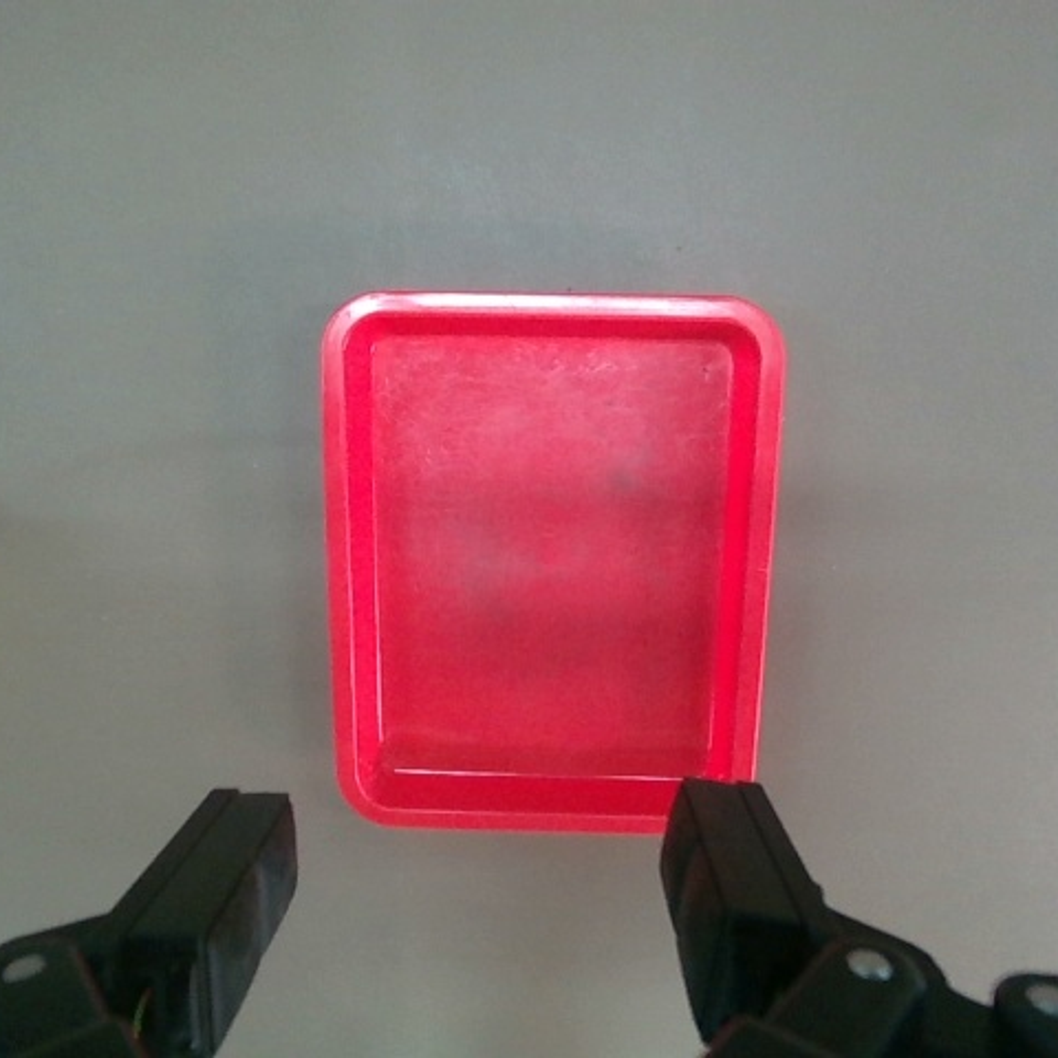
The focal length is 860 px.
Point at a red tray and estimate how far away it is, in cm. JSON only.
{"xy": [552, 463], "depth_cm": 52.6}
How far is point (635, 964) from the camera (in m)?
0.60
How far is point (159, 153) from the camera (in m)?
0.50
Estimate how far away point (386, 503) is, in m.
0.53
